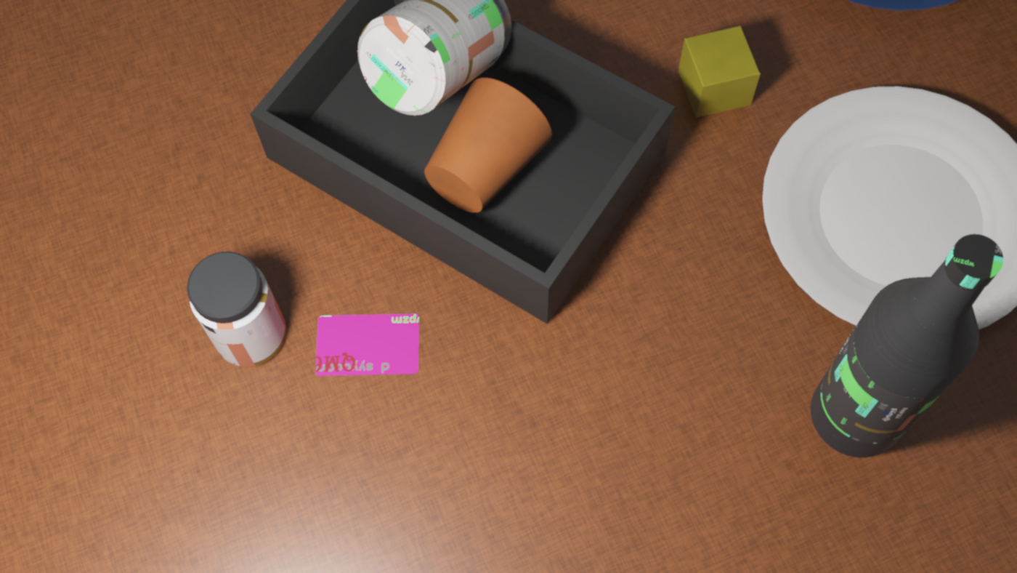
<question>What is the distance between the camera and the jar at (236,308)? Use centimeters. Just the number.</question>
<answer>95.1</answer>
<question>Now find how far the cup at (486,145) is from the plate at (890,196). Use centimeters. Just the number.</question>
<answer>36.1</answer>
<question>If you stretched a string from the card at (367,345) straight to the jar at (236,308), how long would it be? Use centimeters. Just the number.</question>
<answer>13.9</answer>
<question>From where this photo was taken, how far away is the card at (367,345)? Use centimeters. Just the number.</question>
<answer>105.2</answer>
